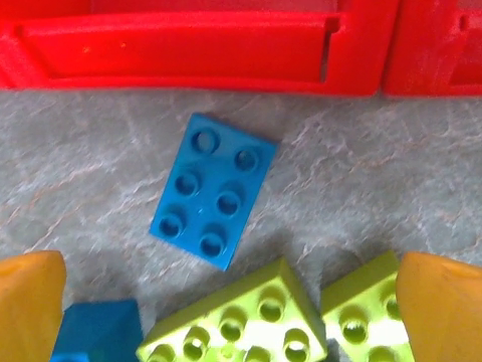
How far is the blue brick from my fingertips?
0.045 metres
